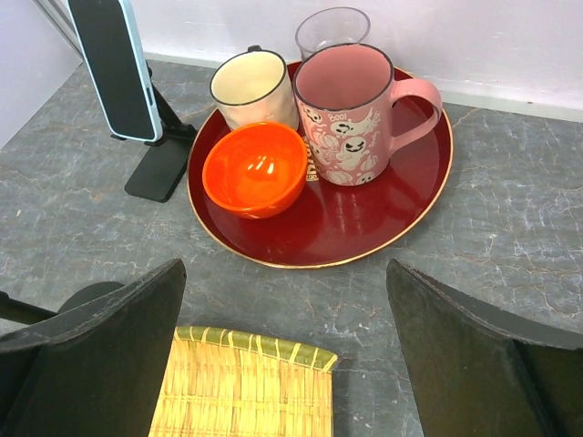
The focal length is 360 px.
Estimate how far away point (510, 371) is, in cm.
6.8
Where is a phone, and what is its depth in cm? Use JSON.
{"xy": [104, 23], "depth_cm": 34.2}
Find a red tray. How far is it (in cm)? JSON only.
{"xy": [334, 225], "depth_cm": 37.0}
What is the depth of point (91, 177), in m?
0.501
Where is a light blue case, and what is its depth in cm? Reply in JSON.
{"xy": [134, 38], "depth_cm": 34.2}
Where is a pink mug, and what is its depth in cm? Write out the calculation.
Position in the image: (347, 90)
Endpoints: (312, 54), (395, 151)
Size in pixels = sqrt((395 - 312)**2 + (151 - 54)**2) = 128 px
True size ~ 12.4 cm
Depth = focal length * true size / size in pixels = 360 * 12.4 / 128 = 34.9 cm
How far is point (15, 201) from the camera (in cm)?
51.2
